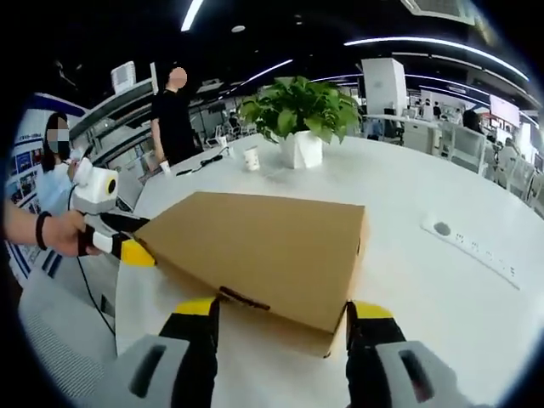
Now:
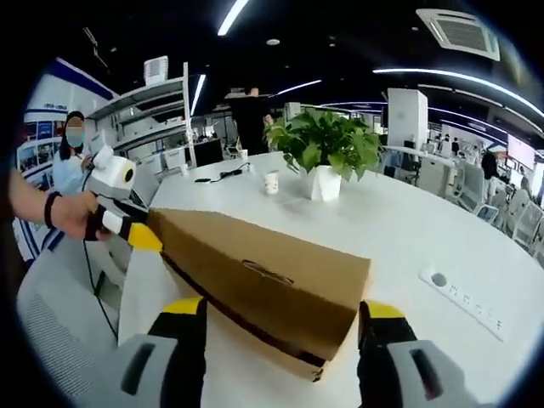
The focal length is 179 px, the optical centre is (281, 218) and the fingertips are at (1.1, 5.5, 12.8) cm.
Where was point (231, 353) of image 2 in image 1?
[242, 341]
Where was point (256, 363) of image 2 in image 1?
[266, 348]
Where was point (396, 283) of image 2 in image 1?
[396, 235]
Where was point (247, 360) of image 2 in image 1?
[258, 347]
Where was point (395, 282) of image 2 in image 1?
[395, 234]
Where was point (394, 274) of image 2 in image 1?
[393, 227]
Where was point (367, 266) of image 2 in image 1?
[361, 213]
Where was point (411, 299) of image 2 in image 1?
[415, 250]
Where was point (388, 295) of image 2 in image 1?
[390, 248]
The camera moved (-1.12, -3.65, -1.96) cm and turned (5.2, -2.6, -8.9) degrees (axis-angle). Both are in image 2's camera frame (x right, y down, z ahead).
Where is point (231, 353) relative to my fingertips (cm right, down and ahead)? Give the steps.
Match in image 1: (242, 341)
Lens distortion: too large to triangulate
Depth by eye ≈ 18.5 cm
Right of the camera ≈ -6.7 cm
Down from the camera ≈ 18.3 cm
Offset = (right, down, depth) - fingertips = (-6.7, 18.3, 18.5) - (1.1, 5.5, 12.8) = (-7.8, 12.8, 5.7) cm
Between the fingers? no
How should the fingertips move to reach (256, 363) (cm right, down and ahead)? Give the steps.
Match in image 1: (266, 348)
Lens distortion: too large to triangulate
Depth by eye ≈ 17.3 cm
Right of the camera ≈ -3.2 cm
Down from the camera ≈ 18.7 cm
Offset = (right, down, depth) - fingertips = (-3.2, 18.7, 17.3) - (1.1, 5.5, 12.8) = (-4.3, 13.2, 4.5) cm
Between the fingers? no
